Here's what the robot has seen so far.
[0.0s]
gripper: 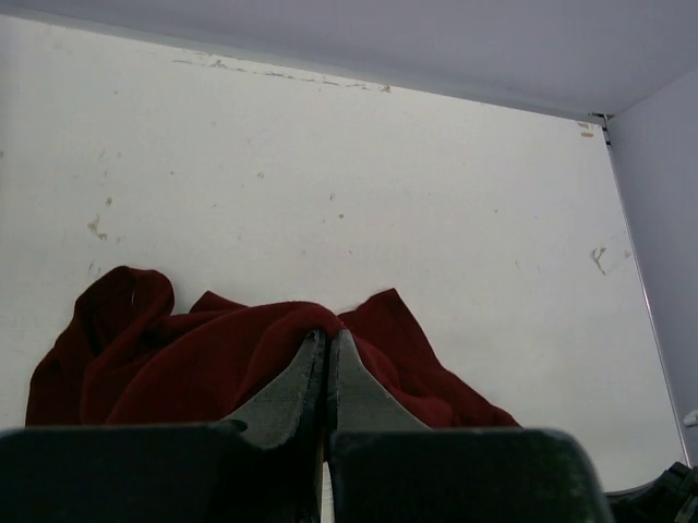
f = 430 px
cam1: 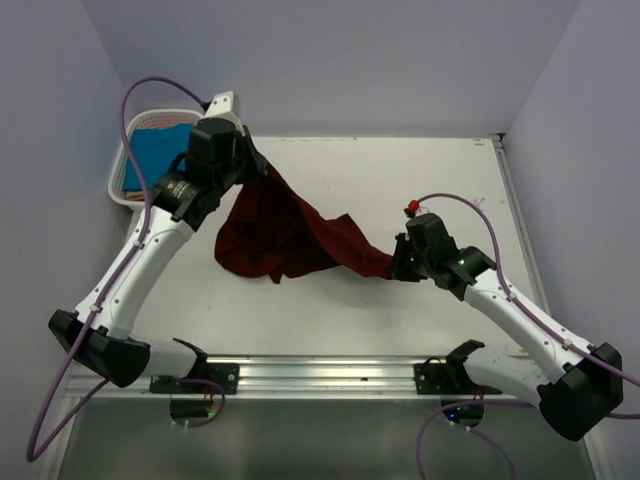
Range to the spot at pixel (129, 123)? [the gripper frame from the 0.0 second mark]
464 millimetres.
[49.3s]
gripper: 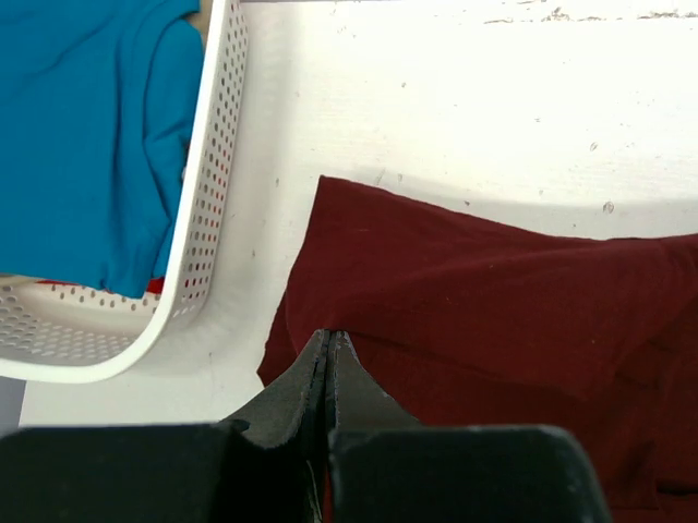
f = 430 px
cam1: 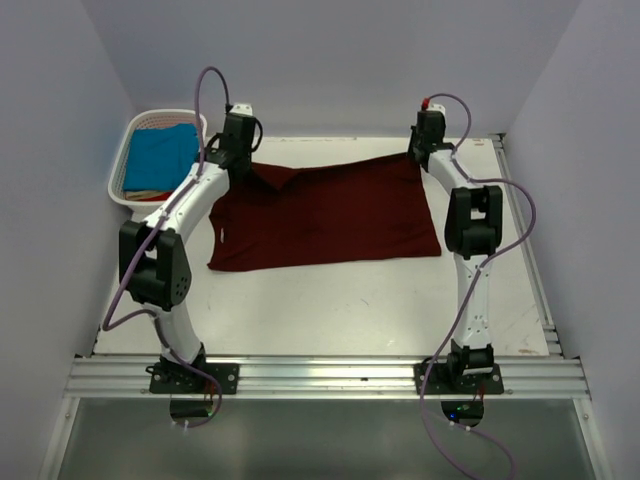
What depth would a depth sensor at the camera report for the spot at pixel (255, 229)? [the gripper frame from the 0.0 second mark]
487 millimetres.
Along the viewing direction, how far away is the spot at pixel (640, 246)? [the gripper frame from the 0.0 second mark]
772 millimetres.
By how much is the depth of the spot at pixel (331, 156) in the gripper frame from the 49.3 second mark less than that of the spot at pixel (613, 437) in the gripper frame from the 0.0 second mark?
258 millimetres.
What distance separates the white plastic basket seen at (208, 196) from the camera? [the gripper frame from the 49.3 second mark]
314 millimetres.
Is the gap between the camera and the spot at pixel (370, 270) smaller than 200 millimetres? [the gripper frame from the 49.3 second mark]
No.
